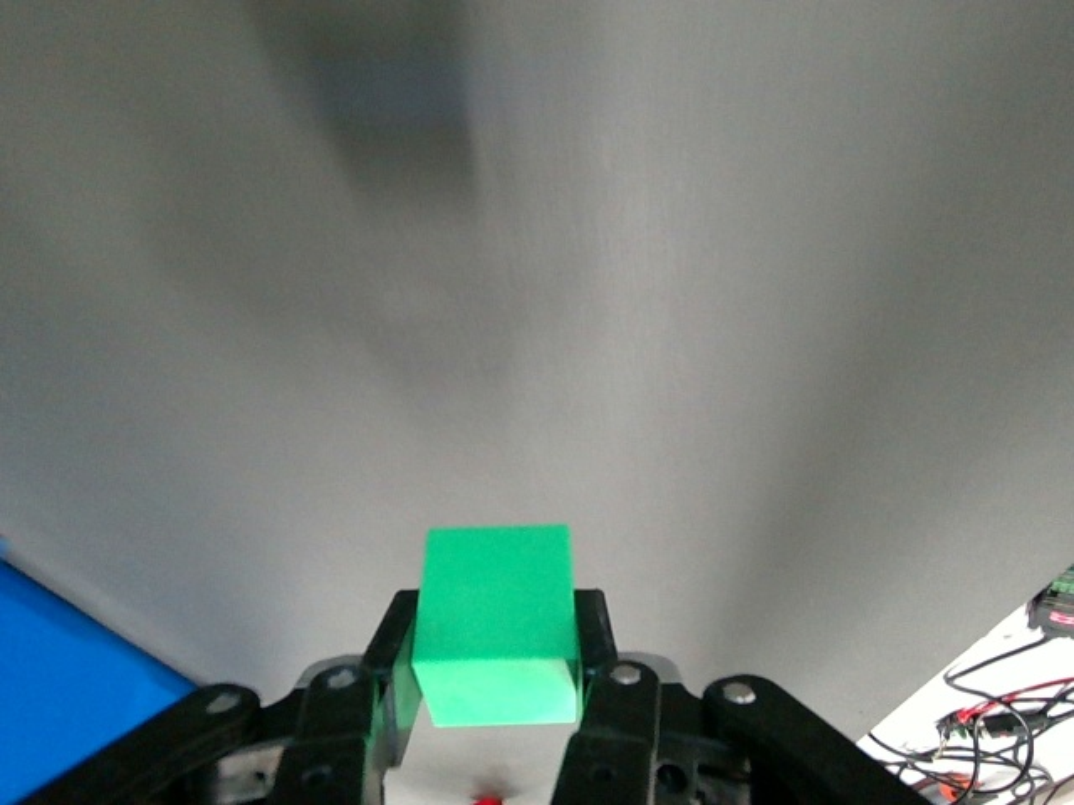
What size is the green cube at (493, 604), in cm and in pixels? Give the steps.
True size ≈ 4.4 cm
Edges: (491, 526), (497, 722)
Size in pixels = √((497 - 491)² + (722 - 526)²) = 196 px
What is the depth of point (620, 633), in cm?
44.9
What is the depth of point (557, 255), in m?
0.22
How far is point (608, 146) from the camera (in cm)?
19.1
